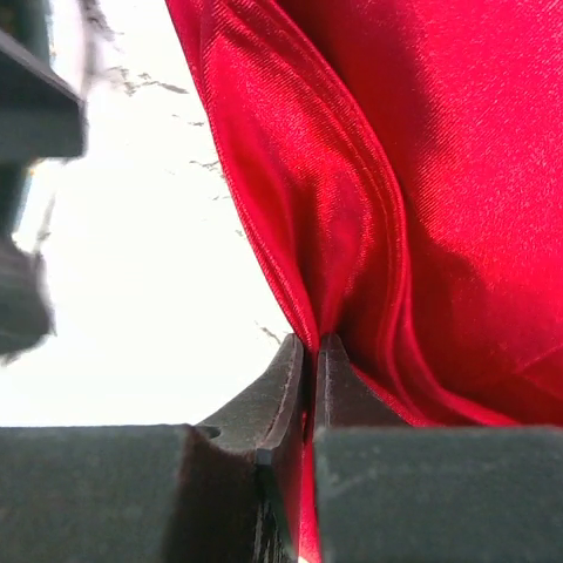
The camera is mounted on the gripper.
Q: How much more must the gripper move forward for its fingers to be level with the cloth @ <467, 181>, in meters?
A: 0.012
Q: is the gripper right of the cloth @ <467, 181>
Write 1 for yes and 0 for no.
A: 0
